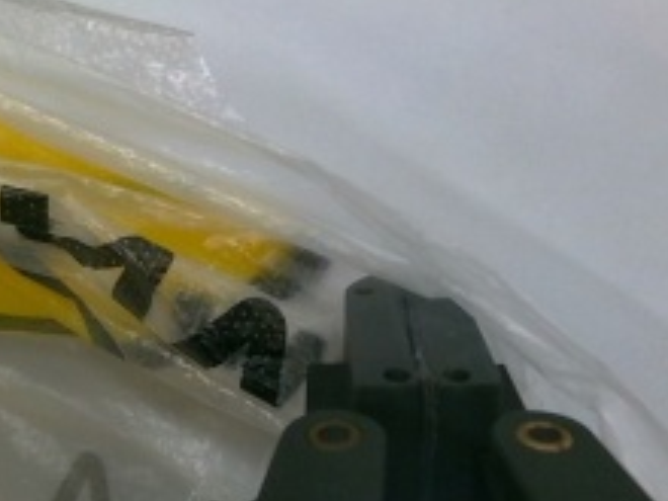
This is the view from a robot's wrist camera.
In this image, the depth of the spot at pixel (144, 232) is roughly 10.6 centimeters.
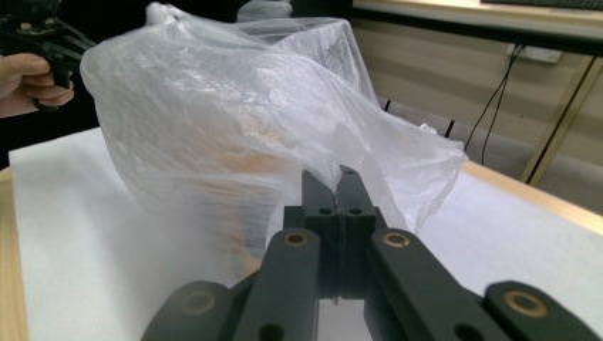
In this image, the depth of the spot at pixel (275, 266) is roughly 6.2 centimeters.
